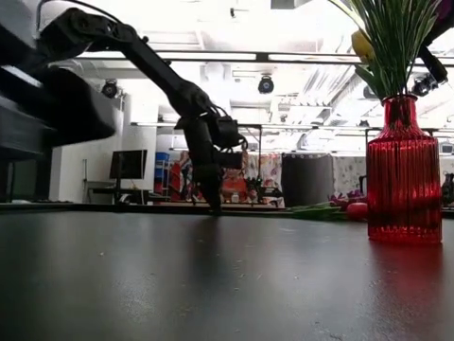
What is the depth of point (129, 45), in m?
0.58
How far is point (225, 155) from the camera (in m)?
0.67
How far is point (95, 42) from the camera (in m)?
0.59
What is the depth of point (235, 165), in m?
0.67
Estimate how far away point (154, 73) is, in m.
0.62
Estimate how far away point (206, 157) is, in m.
0.66
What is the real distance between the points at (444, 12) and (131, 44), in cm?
53.7
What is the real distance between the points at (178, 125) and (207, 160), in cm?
9.8
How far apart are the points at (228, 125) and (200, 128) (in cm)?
8.1
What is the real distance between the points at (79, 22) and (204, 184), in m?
0.35
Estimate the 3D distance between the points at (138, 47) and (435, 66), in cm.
53.7
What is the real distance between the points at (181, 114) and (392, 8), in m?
0.45
